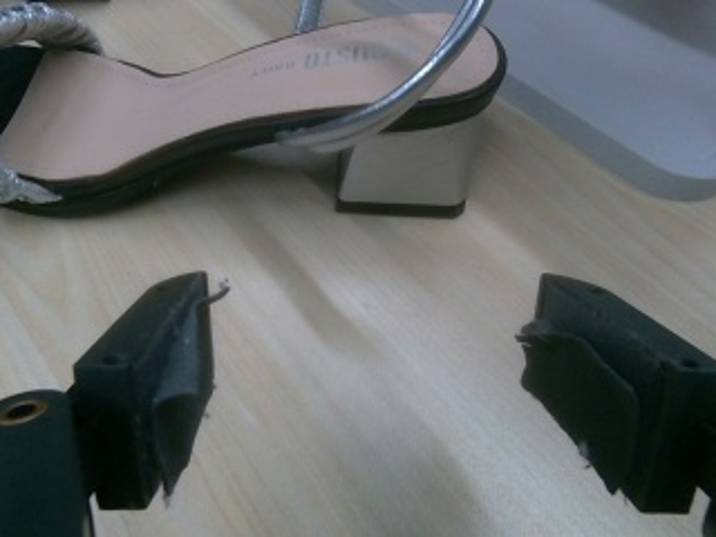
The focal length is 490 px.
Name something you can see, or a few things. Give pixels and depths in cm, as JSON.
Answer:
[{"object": "upright sandal", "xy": [220, 101], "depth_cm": 16.8}]

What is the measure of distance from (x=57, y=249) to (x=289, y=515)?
0.13 m

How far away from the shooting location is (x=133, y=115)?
0.615ft

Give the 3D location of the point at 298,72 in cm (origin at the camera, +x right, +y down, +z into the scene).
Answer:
(-2.0, -6.7, 16.4)

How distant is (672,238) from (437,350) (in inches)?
4.03

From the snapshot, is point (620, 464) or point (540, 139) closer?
point (620, 464)

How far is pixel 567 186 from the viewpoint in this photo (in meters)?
0.20

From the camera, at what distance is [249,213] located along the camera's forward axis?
18.6 cm

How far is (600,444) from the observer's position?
76 mm

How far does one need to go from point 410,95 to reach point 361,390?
3.46 inches

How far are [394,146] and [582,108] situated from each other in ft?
0.34

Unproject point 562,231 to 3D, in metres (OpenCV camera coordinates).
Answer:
(0.076, -0.014, 0.187)

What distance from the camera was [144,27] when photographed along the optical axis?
25.2 centimetres

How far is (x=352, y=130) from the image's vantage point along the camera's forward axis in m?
0.15

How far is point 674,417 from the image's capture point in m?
0.07

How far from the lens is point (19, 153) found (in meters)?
0.18

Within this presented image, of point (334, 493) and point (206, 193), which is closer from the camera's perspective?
point (334, 493)

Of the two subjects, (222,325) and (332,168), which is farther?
(332,168)
